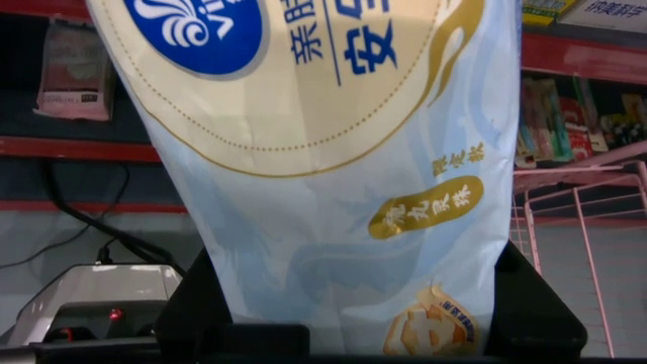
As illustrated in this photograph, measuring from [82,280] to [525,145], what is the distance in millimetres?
1171

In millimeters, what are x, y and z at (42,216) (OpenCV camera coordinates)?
(-862, 100, 1015)

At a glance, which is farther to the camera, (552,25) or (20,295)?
(20,295)

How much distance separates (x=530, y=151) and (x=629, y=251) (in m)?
1.074

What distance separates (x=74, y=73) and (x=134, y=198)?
474mm

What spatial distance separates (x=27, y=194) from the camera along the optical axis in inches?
38.43

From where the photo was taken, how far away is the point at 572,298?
132.3 cm

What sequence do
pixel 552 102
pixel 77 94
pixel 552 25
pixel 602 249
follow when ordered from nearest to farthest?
1. pixel 552 25
2. pixel 77 94
3. pixel 552 102
4. pixel 602 249

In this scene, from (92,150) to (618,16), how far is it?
0.851 m

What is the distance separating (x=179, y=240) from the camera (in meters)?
1.091

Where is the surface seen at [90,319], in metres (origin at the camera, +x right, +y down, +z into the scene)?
(-0.564, 0.328, 0.801)

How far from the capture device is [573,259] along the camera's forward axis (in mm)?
1343

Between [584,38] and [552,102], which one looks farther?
[552,102]

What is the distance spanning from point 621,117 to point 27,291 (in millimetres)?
1754

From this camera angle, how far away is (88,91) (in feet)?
2.096

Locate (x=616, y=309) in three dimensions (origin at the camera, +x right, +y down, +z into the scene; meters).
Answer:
(1.218, 0.518, 1.360)

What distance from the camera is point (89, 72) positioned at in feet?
2.125

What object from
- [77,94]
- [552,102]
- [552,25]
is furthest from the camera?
[552,102]

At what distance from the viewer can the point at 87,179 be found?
1.008m

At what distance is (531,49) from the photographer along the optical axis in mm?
366

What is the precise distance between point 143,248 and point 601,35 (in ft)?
3.913

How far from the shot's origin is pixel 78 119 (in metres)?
0.657

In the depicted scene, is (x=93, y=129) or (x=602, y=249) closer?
(x=93, y=129)
